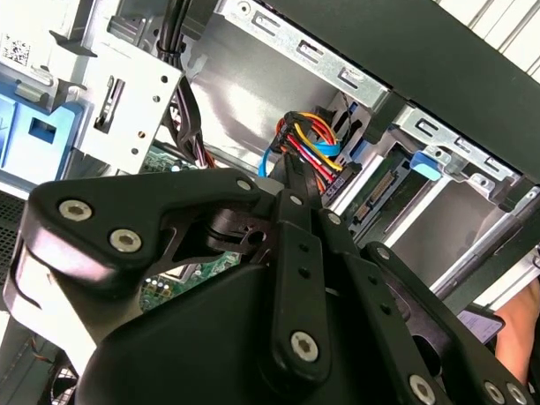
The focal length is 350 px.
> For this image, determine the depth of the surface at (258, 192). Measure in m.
Approx. 0.120 meters
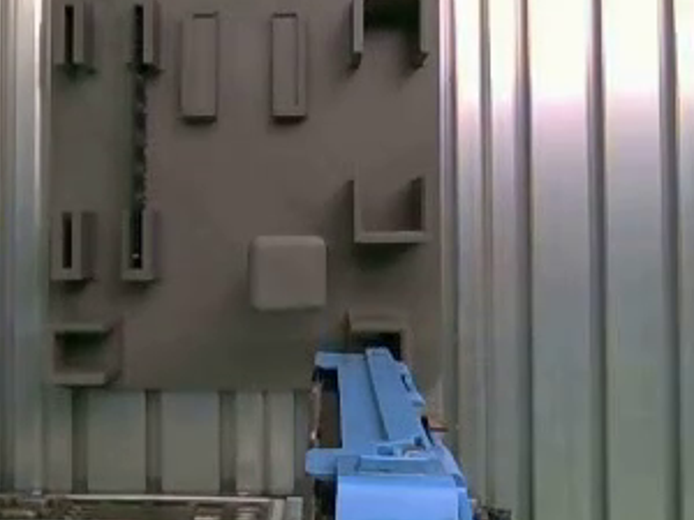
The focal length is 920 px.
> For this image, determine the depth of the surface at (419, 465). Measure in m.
Approx. 0.146 meters
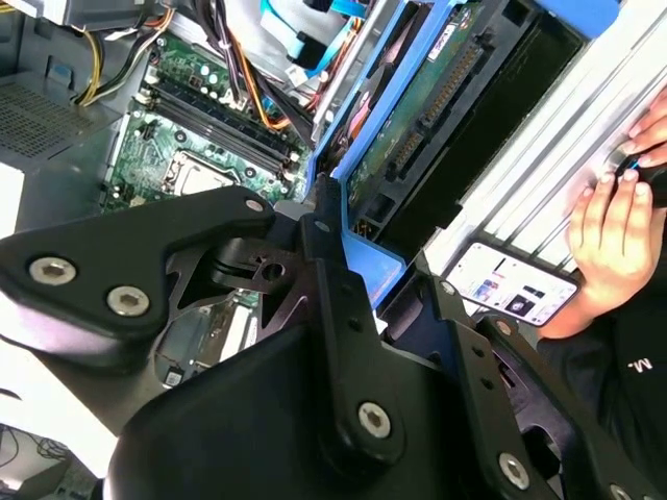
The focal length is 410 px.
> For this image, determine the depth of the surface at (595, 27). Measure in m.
Approx. 0.105 meters
